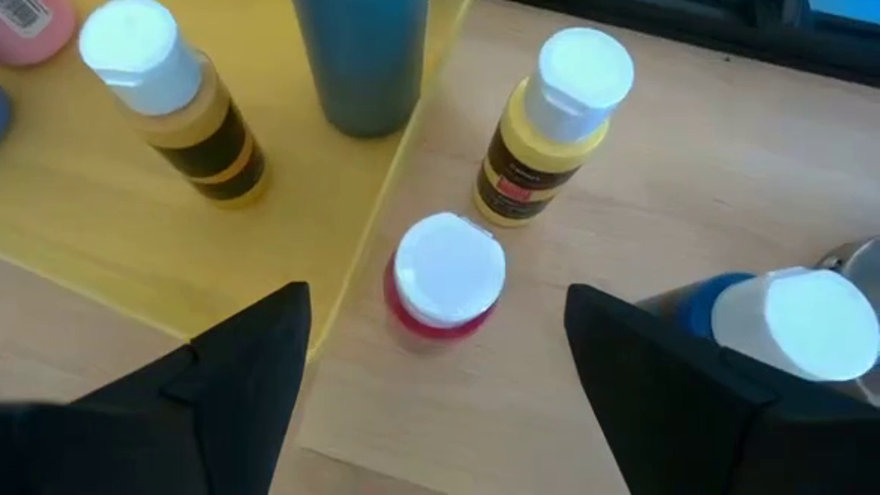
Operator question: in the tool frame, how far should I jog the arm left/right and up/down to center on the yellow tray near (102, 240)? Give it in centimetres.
14.5 left, 3.0 down
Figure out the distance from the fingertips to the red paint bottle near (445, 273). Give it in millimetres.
11
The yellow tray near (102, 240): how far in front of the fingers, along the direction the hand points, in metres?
0.108
